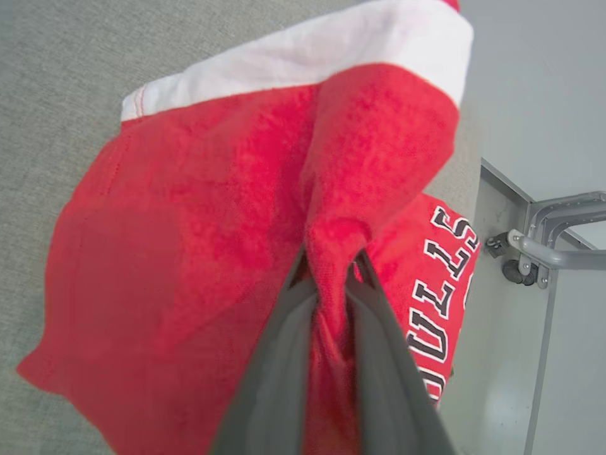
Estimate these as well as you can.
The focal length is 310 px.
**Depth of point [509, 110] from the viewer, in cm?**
57.0

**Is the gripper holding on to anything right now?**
Yes, its jaws are pinching a bunched-up piece of red fabric.

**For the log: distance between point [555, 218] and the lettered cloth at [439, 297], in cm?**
76.1

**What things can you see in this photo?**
Red and white fabric with lettering, dark gripper jaws, a grey surface, a metal frame with a caster wheel, and the floor

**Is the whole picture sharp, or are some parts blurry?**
Blurry close to the camera, sharper farther away

